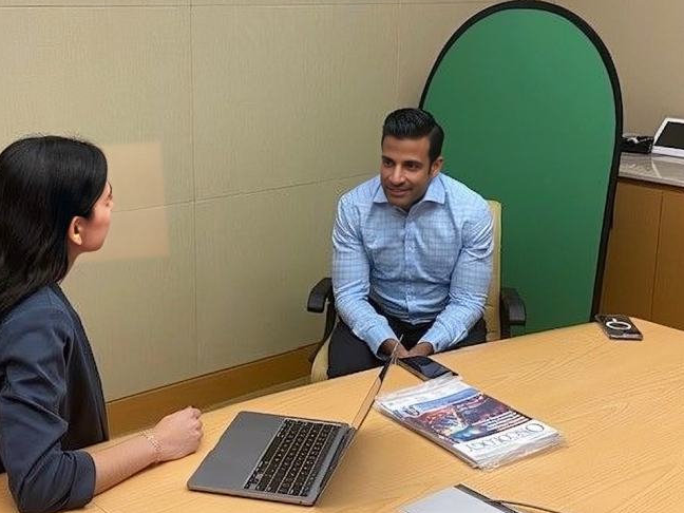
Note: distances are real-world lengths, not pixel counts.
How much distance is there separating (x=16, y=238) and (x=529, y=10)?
2356mm

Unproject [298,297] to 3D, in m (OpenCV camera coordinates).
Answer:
(-0.17, 0.16, 3.70)

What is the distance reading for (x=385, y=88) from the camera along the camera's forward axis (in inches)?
147

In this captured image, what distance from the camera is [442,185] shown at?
2.93 meters

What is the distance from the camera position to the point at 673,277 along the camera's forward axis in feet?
11.3

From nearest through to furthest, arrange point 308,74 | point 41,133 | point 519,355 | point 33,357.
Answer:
point 33,357 < point 519,355 < point 41,133 < point 308,74

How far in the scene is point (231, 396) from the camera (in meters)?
3.57

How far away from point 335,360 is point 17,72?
4.18ft

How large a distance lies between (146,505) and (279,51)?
2.16 m

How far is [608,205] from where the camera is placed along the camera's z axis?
10.6 feet

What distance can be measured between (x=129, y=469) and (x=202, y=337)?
184cm

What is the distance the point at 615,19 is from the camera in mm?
4035

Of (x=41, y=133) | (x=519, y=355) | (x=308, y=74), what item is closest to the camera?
(x=519, y=355)

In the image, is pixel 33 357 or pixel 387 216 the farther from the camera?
pixel 387 216

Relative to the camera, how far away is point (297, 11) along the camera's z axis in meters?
3.38

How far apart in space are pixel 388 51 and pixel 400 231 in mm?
1059

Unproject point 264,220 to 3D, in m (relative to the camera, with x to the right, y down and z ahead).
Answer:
(-0.29, -0.13, 3.50)

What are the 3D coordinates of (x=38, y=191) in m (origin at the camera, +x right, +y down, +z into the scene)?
(-0.51, -0.11, 1.58)

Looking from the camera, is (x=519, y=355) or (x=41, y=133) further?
(x=41, y=133)

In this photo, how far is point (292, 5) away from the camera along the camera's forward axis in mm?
3359

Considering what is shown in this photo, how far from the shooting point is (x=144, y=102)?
10.0 feet

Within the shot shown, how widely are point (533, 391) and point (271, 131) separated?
67.1 inches
